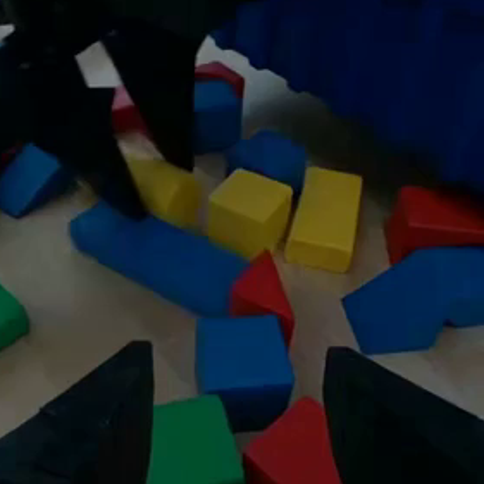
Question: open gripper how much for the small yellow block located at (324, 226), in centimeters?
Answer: About 2.8 centimeters, judging by the image.

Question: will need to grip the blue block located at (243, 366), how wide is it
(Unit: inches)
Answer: My estimate is 1.2 inches.

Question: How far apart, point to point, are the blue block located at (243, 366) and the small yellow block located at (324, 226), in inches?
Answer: It comes to 4.0 inches.

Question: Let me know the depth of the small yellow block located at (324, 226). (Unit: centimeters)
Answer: 26.2 centimeters, roughly.

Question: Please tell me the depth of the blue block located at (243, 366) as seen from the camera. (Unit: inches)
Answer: Approximately 7.4 inches.

